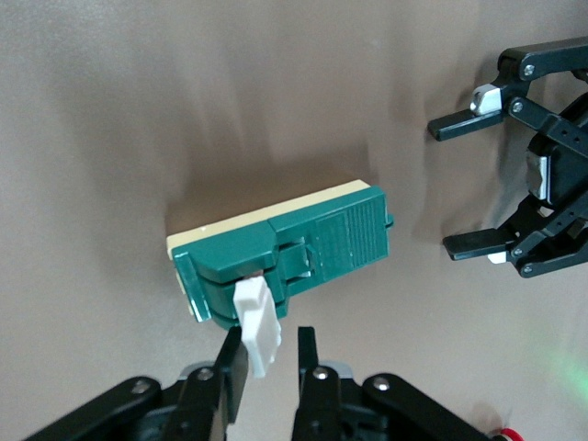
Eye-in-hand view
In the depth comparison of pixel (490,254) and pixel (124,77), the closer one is pixel (124,77).
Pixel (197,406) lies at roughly 9.7 cm from the camera.
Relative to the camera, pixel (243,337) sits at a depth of 14.5 cm.
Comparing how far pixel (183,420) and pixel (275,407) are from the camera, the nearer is pixel (183,420).
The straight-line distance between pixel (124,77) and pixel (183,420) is 14.3 cm.
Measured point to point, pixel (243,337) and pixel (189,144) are 9.8 cm apart.
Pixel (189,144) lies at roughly 17.8 cm from the camera.
